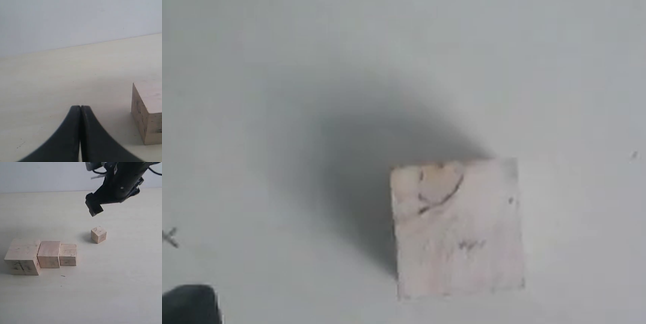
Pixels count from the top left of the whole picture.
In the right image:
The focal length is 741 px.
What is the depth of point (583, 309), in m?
0.267
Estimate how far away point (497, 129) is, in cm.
27.2
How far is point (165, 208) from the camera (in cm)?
26.0
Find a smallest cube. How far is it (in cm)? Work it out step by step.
Position in the image: (459, 226)
Endpoints: (452, 161), (463, 292)
Apparent size = sqrt((463 - 452)**2 + (292 - 161)**2) = 131 px
True size ~ 3.9 cm
Distance = focal length * true size / apparent size = 741 * 3.9 / 131 = 22.1 cm
